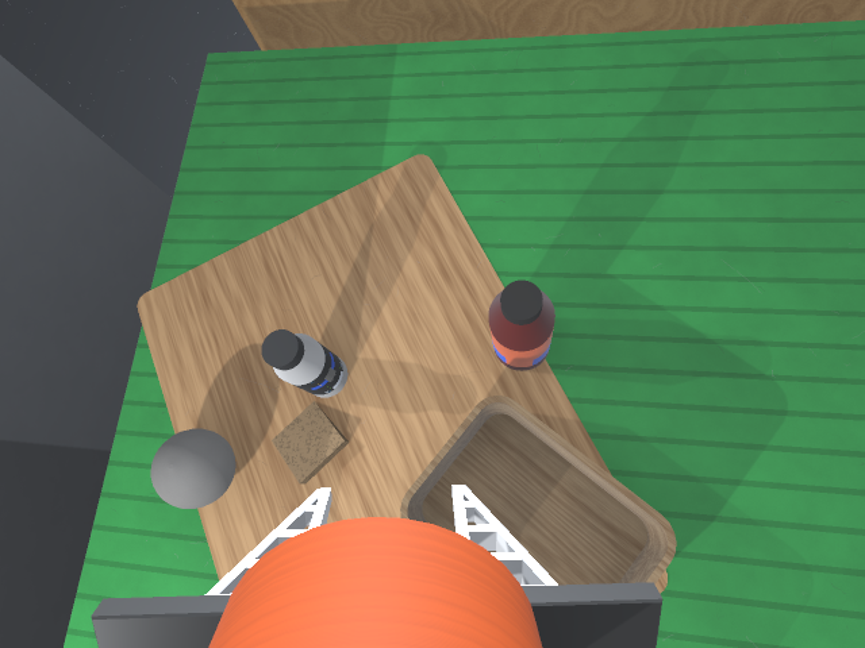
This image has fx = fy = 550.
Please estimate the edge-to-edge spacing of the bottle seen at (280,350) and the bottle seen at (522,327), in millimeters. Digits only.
140
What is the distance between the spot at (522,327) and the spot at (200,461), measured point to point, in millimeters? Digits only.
287
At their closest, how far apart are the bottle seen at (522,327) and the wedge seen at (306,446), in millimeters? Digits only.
156
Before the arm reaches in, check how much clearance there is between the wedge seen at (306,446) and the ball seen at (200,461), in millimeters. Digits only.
35
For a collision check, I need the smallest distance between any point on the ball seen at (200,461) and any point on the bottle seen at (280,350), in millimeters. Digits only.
80
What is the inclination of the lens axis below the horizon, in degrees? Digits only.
71
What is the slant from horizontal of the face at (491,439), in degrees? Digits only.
0
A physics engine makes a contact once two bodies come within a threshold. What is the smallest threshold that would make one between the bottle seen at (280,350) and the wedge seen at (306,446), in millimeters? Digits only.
5
